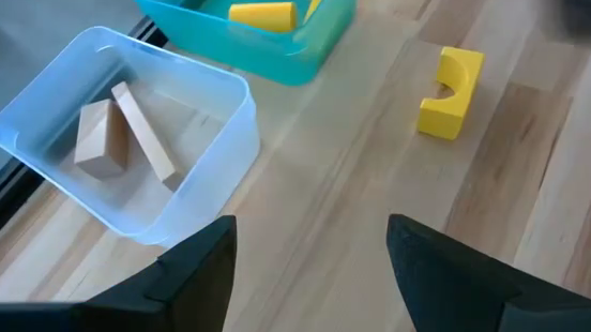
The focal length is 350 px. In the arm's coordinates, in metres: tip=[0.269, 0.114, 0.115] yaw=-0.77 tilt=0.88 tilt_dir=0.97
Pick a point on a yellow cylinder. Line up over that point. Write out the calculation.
Yellow cylinder: pixel (272, 17)
Going straight down, the gripper lands at: (343, 300)
Gap right in the picture ≈ -0.042 m
Gap up in the picture ≈ 0.245 m
Picture right, in the arm's axes = (cos(yaw), sin(yaw)) = (cos(-0.77), sin(-0.77)) = (0.718, -0.696)
Picture up, in the arm's axes = (-sin(yaw), cos(yaw)) = (0.696, 0.718)
Move = gap right × picture right + gap up × picture up = -0.042 × (0.718, -0.696) + 0.245 × (0.696, 0.718) = (0.140, 0.205) m
Goal = tip + move = (0.269, 0.114) + (0.140, 0.205) = (0.409, 0.319) m
Length of the move = √(0.140² + 0.205²) = 0.248 m
Lined up before the move (within 0.02 m)? 0.248 ≥ 0.02, so no
